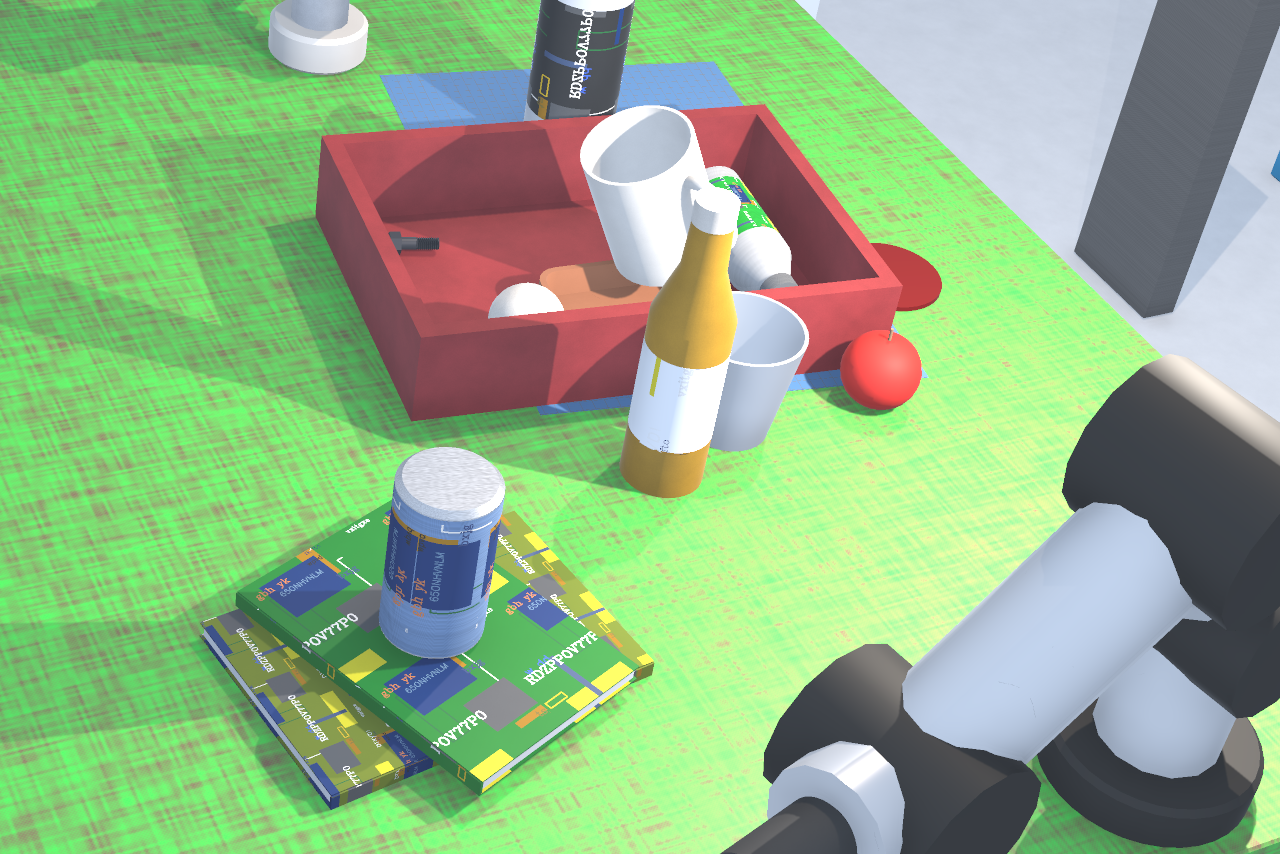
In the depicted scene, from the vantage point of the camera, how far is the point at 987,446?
1.684 metres

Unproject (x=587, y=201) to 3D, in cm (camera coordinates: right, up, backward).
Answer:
(-4.3, 18.6, -185.2)

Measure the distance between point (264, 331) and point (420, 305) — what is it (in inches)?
5.61

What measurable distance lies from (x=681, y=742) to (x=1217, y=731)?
327mm

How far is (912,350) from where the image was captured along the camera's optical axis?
65.92 inches

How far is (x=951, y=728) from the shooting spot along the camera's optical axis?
123.5cm

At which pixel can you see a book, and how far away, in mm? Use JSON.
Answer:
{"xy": [442, 699], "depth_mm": 1363}

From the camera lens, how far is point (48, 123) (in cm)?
182.4

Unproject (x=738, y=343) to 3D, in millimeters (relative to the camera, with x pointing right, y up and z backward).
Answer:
(72, 61, -1653)

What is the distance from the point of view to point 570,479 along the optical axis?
1579mm

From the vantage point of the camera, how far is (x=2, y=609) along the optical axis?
4.584ft

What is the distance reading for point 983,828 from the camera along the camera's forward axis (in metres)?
1.244

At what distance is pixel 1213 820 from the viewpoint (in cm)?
138.0

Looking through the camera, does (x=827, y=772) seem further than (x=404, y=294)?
No

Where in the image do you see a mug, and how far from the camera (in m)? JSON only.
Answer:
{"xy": [649, 205], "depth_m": 1.651}

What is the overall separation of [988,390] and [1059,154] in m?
2.082

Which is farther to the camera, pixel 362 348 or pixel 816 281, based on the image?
pixel 816 281

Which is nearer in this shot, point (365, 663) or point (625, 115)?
point (365, 663)

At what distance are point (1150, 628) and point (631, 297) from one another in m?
0.632
